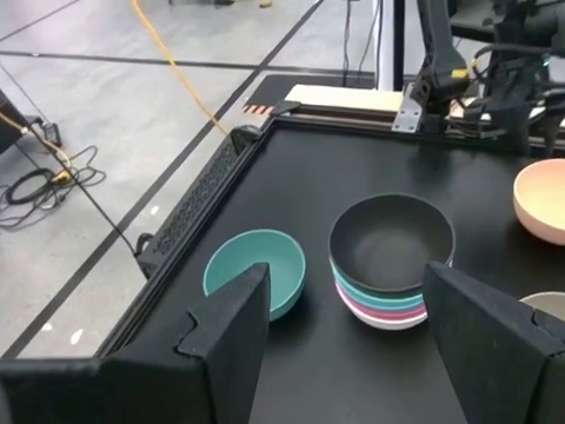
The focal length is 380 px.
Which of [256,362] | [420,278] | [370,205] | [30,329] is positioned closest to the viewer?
[256,362]

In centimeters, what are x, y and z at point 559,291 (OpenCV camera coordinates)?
(39.1, 11.2, 50.1)

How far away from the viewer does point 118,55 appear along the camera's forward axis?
3610 mm

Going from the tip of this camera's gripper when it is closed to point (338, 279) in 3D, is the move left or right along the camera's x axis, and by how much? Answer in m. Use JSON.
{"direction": "right", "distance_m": 0.050}

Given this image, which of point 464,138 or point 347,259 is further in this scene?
point 464,138

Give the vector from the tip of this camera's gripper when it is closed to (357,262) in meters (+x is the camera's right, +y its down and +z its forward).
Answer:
(0.079, 0.045, 0.381)

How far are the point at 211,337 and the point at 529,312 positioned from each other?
0.197 ft

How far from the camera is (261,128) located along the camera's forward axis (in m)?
0.887

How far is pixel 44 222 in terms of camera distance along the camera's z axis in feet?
7.181

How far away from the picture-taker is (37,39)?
4.263 m

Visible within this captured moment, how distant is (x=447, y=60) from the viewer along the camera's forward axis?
664mm

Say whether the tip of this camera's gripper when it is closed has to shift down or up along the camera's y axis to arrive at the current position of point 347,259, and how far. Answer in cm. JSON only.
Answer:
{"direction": "down", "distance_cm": 4.1}

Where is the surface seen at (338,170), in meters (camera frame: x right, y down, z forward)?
(0.114, -0.084, 0.765)

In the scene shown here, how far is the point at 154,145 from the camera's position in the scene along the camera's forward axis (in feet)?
8.214

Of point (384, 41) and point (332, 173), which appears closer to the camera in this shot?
point (332, 173)

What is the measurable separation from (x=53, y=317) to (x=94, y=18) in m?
3.981

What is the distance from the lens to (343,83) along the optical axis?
2.595 metres

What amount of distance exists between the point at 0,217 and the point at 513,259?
2.614 meters

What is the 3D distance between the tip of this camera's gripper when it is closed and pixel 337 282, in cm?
37.5

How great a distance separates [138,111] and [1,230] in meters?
1.159

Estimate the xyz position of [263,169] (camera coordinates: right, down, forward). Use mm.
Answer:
(-39, -91, 817)

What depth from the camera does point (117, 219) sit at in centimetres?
208.5

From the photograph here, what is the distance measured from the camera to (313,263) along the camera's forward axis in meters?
0.624

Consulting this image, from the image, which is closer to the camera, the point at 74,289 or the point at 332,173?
the point at 332,173

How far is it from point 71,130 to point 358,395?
296.5cm

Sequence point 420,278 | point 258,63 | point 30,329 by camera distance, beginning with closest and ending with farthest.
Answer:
point 420,278
point 30,329
point 258,63

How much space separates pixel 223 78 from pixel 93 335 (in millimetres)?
2066
